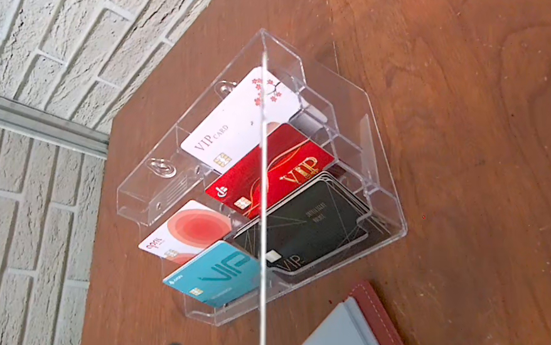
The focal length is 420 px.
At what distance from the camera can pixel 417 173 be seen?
0.851 ft

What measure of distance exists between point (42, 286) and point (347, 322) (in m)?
0.605

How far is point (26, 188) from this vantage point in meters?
0.720

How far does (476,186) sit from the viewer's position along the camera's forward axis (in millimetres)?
230

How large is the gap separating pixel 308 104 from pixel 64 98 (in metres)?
0.629

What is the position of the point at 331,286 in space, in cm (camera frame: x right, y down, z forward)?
(3.6, 7.1, 28.8)

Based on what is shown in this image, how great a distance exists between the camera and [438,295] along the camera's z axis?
23.1 centimetres

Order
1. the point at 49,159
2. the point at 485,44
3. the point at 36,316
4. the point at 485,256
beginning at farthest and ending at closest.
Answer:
the point at 49,159 → the point at 36,316 → the point at 485,44 → the point at 485,256

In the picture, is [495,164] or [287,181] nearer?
[495,164]

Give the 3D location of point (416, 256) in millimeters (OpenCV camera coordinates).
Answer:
(79, 44, 246)

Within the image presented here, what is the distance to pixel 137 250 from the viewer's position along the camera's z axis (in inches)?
21.45

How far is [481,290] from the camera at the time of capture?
0.215 metres

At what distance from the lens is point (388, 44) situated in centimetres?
30.2

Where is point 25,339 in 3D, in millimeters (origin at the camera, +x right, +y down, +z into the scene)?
(-380, 236, 640)

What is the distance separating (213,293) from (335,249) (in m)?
0.130

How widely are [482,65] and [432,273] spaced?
0.375 ft

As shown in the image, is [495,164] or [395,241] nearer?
[495,164]

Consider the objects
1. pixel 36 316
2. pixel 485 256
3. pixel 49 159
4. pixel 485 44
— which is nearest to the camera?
pixel 485 256

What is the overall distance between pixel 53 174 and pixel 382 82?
67.0cm

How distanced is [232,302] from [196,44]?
34.4 cm

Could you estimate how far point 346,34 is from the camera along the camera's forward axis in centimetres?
34.0

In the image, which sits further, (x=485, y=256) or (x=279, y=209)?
(x=279, y=209)

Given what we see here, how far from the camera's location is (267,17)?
44.2cm
